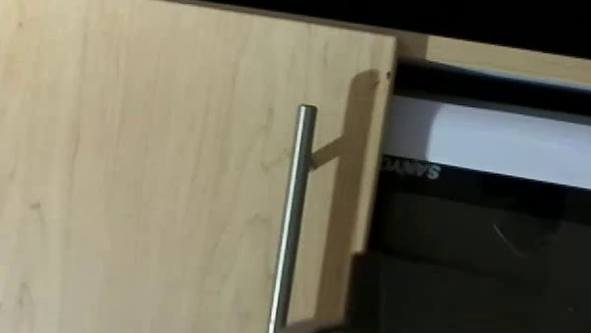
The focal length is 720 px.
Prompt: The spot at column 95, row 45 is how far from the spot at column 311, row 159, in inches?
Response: 6

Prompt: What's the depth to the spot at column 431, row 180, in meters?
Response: 0.48

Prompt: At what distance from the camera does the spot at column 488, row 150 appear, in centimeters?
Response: 47

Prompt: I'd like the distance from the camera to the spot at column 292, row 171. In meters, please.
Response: 0.43

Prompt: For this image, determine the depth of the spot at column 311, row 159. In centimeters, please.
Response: 46

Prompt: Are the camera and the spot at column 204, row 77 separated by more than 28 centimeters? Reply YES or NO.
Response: YES

